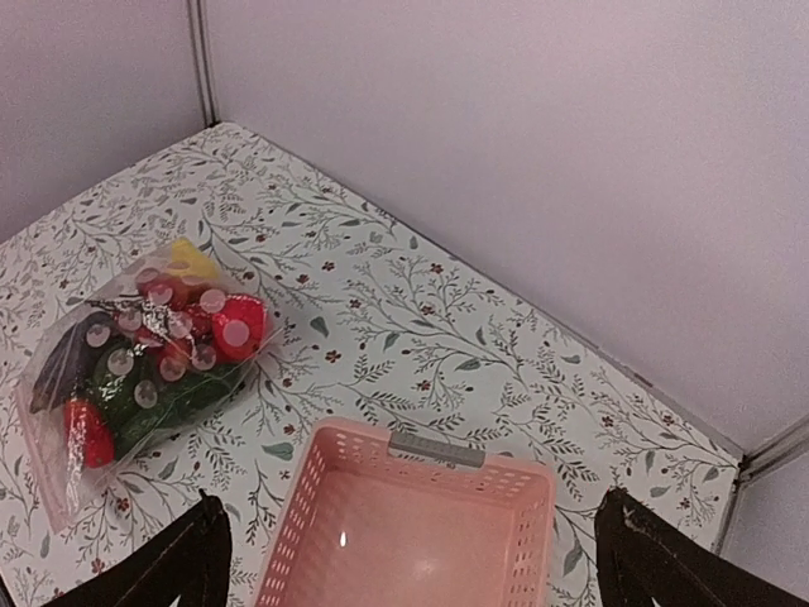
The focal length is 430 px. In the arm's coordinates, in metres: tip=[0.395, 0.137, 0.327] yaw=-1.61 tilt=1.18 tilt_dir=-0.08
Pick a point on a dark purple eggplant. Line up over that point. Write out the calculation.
Dark purple eggplant: pixel (68, 367)
Where the gripper would land: (376, 592)
Gap right in the picture ≈ -0.312 m
Gap up in the picture ≈ 0.151 m
Picture right, in the arm's axes = (cos(yaw), sin(yaw)) = (cos(-1.61), sin(-1.61)) = (-0.039, -0.999)
Picture up, in the arm's axes = (-sin(yaw), cos(yaw)) = (0.999, -0.039)
Move = gap right × picture right + gap up × picture up = -0.312 × (-0.039, -0.999) + 0.151 × (0.999, -0.039) = (0.163, 0.306) m
New position = tip + move = (0.395, 0.137) + (0.163, 0.306) = (0.558, 0.443) m
Distance to move = √(0.163² + 0.306²) = 0.347 m
Already lined up (within 0.02 m)? 0.347 ≥ 0.02, so no
